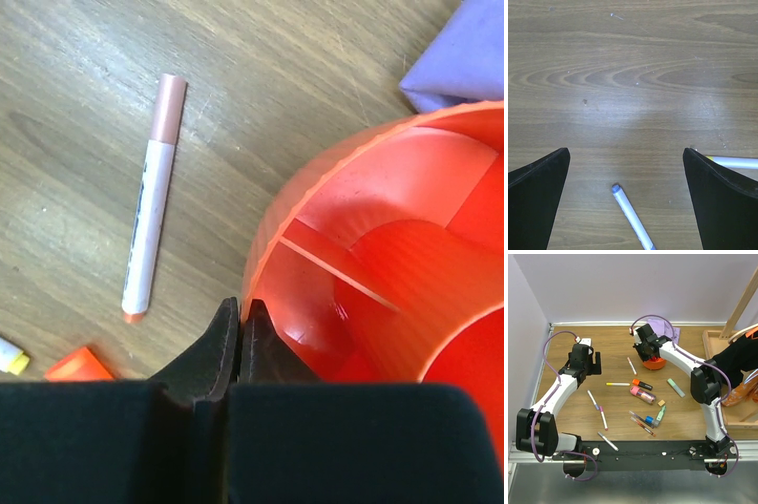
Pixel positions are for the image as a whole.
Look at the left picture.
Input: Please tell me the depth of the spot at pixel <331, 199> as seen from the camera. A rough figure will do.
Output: 16 centimeters
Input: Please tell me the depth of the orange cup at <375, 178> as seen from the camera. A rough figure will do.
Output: 16 centimeters
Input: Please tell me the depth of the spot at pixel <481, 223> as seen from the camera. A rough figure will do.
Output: 16 centimeters
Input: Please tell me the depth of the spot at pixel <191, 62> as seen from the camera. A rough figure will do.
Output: 19 centimeters
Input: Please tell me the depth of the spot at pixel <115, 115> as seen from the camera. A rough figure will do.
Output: 20 centimeters
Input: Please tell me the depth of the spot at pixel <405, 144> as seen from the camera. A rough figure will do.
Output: 16 centimeters
